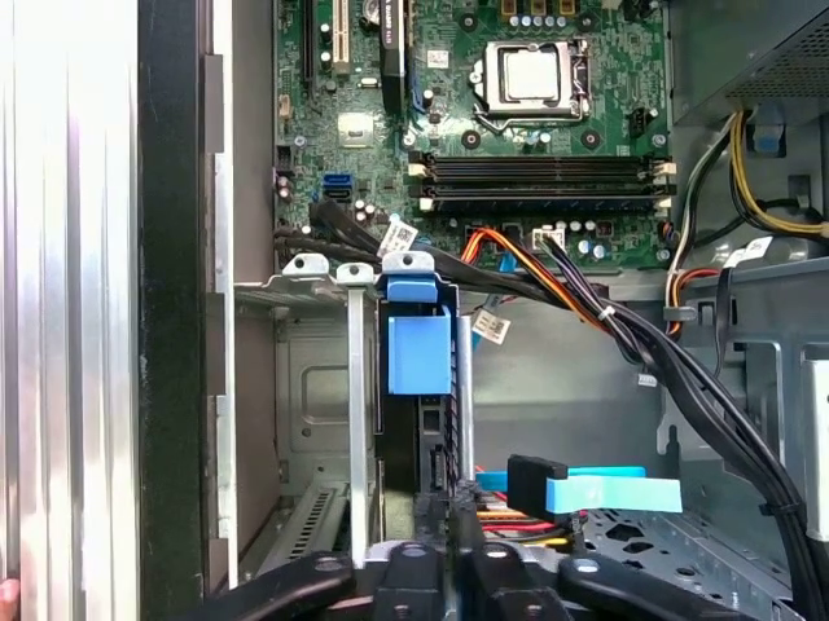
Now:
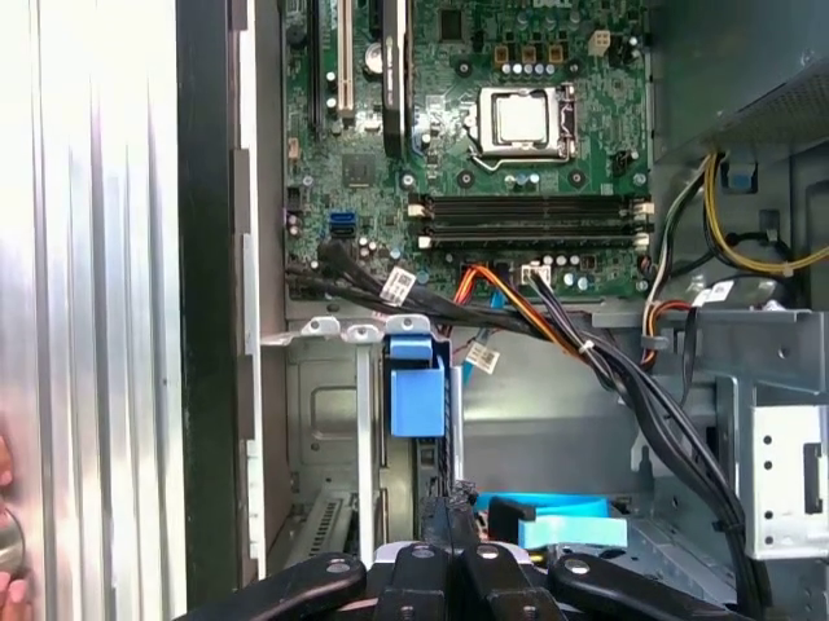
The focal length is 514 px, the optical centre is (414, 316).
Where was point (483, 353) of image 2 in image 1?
[492, 323]
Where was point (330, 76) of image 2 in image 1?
[325, 28]
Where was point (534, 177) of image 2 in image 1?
[545, 137]
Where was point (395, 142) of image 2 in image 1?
[394, 90]
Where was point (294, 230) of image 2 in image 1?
[285, 193]
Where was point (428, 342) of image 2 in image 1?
[431, 282]
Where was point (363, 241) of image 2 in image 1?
[359, 204]
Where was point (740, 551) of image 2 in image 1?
[796, 536]
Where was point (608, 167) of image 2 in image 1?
[624, 127]
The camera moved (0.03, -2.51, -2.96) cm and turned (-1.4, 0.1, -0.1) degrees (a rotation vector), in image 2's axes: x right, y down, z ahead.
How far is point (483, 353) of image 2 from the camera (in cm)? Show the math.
Match in image 1: (492, 323)
Lens distortion: small
Without the rotation = (492, 323) rotated by (1.4, -0.1, 0.1) degrees = (491, 311)
Parallax in y = 311 - 353 = -42 px
Pixels from centre = 311 - 316 = -5 px
Depth = (focal length * move down - pixels from centre * move ahead) / parallax = (514 * (-2.51) - (-5) * (-2.96)) / (-42) = (-1290.14 - 14.8) / (-42) = -1304.94 / (-42) = 31.1 cm
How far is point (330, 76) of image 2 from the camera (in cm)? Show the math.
Match in image 1: (325, 28)
Lens distortion: small
Without the rotation = (325, 28) rotated by (1.4, -0.1, 0.1) degrees = (323, 11)
Parallax in y = 11 - 76 = -65 px
Pixels from centre = 11 - 316 = -305 px
Depth = (focal length * move down - pixels from centre * move ahead) / parallax = (514 * (-2.51) - (-305) * (-2.96)) / (-65) = (-1290.14 - 902.8) / (-65) = -2192.94 / (-65) = 33.7 cm
